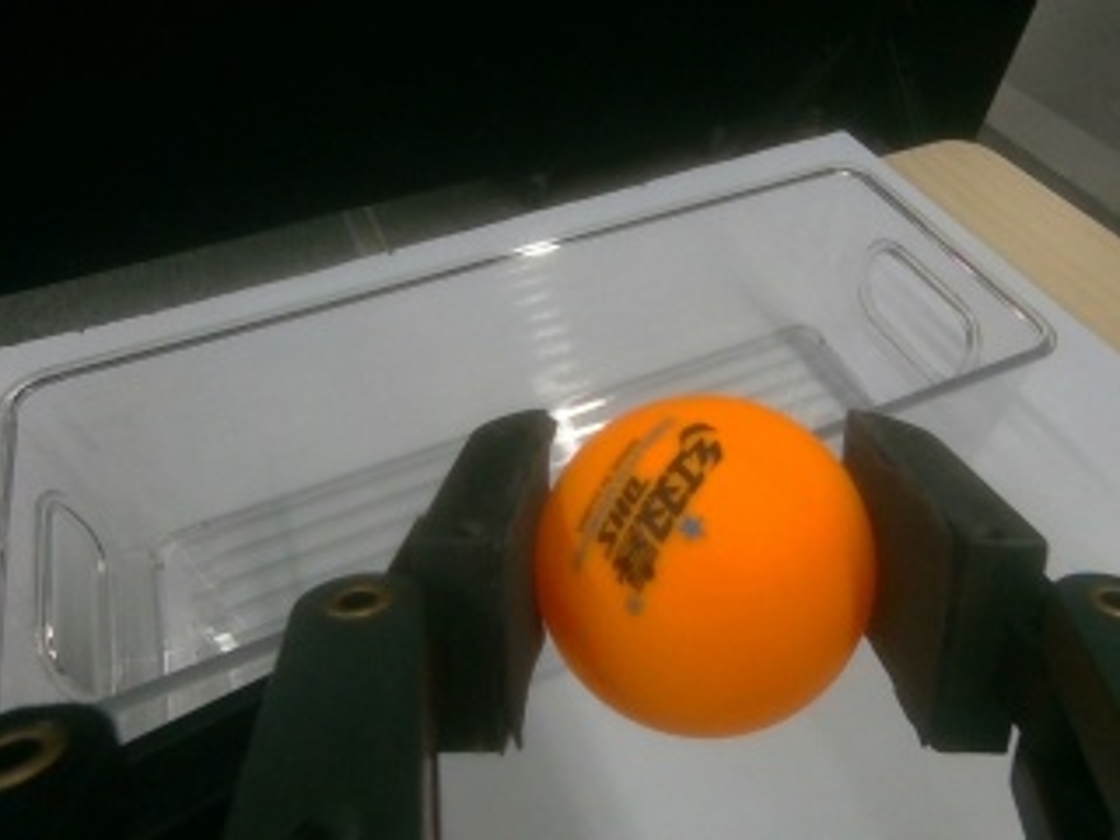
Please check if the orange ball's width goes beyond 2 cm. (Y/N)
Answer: Y
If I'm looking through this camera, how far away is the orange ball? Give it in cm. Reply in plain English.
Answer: Its depth is about 7.4 cm.
